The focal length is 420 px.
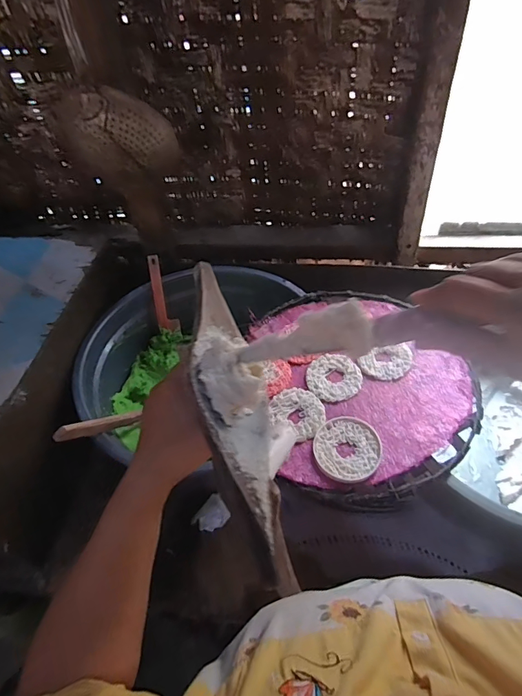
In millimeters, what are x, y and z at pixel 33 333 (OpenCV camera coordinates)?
(-358, -23, 657)

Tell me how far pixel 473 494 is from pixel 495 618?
220mm

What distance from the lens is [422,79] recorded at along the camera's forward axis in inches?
25.44

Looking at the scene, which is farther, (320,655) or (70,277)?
(70,277)

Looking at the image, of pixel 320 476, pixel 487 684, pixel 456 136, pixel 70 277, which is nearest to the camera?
pixel 487 684

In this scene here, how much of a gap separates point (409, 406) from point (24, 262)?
701mm

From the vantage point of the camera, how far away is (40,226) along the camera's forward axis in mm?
1024

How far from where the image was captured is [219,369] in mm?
298

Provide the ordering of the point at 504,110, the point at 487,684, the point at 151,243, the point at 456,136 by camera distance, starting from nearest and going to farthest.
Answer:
the point at 487,684, the point at 151,243, the point at 504,110, the point at 456,136

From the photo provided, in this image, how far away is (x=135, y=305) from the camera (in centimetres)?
78.1

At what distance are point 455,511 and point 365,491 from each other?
233 millimetres

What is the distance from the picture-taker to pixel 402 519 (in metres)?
0.640

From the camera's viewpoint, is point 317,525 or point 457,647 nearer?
point 457,647

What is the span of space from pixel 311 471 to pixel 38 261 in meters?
0.610

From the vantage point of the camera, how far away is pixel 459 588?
1.118 ft

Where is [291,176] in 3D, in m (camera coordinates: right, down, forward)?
(0.063, -0.360, 0.873)

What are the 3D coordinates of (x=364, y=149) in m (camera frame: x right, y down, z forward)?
(0.198, -0.382, 0.800)

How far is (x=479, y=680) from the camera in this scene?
0.248 meters

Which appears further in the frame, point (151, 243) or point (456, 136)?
point (456, 136)

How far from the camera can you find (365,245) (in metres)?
0.945

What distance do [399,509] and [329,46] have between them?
75.9 cm

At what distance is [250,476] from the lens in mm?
277

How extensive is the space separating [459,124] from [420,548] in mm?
1075
